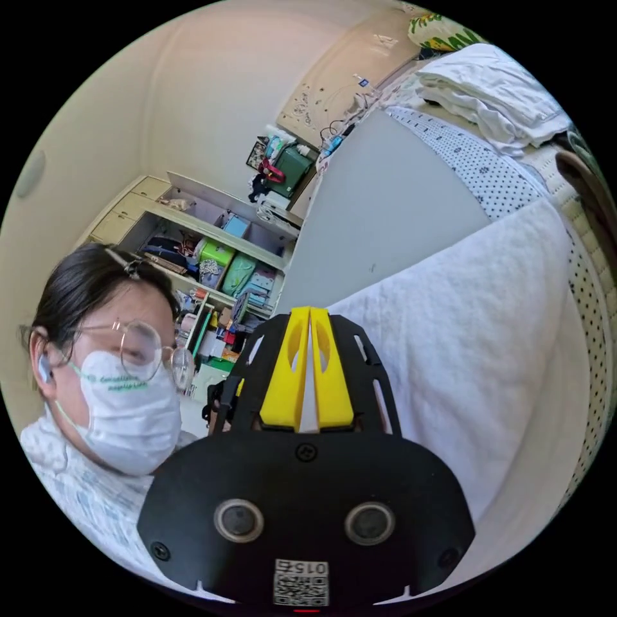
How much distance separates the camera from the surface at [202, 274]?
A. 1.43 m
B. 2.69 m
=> B.
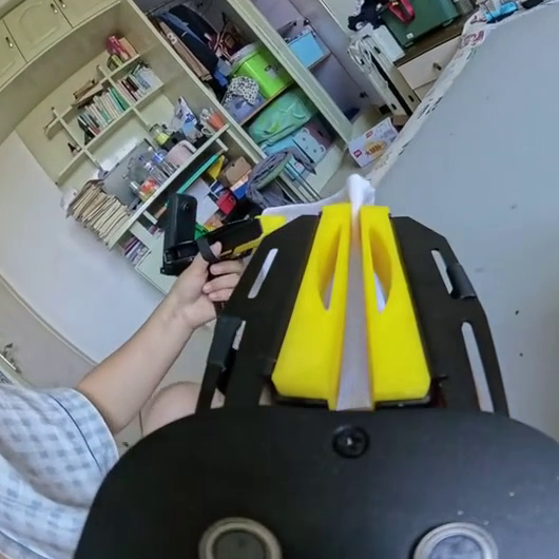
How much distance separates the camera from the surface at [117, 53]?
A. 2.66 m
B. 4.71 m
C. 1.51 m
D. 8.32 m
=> A.
